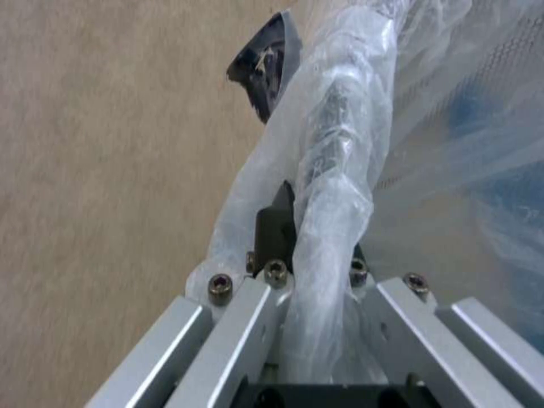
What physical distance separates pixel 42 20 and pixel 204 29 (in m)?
0.278

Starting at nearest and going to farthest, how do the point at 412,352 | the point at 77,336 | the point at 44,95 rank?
the point at 412,352 < the point at 77,336 < the point at 44,95

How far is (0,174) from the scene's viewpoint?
1.340 feet

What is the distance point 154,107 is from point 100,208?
15.7 cm

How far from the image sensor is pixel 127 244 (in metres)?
0.412

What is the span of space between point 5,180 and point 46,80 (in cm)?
14.0

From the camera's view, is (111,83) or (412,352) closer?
(412,352)

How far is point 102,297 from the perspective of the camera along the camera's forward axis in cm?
38.7

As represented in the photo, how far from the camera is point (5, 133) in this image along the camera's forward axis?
1.396 ft

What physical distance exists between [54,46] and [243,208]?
1.711ft

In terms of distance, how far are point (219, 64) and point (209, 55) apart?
23mm

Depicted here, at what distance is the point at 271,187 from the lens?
152 millimetres

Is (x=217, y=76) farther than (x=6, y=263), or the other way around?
(x=217, y=76)

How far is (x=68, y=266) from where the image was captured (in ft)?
1.272

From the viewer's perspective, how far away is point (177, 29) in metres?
0.523

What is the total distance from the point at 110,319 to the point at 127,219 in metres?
0.112

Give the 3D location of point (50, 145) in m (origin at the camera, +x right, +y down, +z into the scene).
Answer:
(-0.352, -0.071, 0.432)

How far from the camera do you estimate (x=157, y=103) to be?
1.580 ft

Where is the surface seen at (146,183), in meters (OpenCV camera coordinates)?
(-0.201, -0.026, 0.442)

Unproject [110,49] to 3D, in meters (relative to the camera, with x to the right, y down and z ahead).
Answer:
(-0.289, -0.211, 0.489)

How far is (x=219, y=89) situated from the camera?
51.1 cm

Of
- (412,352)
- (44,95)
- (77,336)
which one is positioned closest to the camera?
(412,352)
